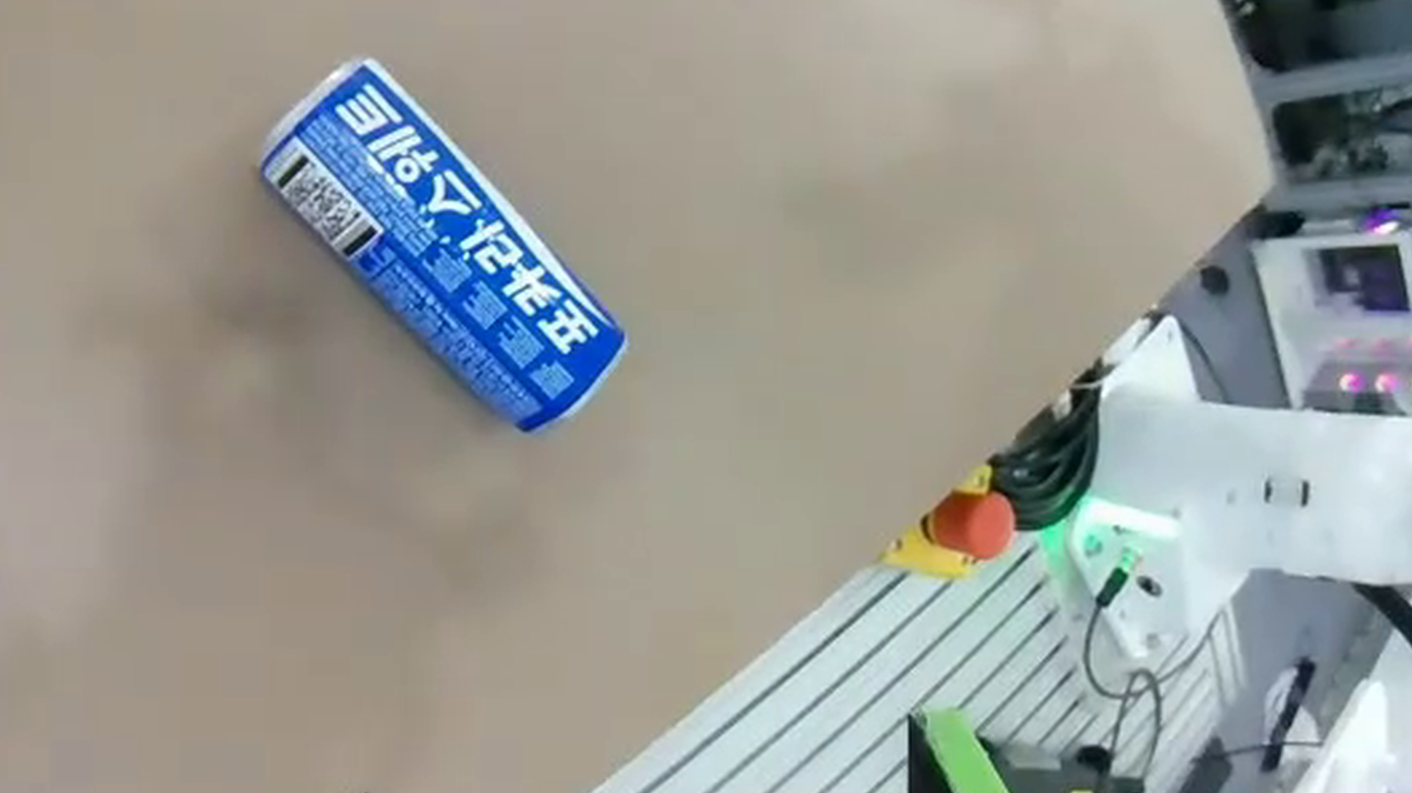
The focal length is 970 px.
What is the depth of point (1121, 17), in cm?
57.3
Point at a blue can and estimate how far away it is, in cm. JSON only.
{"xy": [368, 170], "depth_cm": 29.7}
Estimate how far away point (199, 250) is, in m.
0.305
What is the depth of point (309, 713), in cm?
33.7
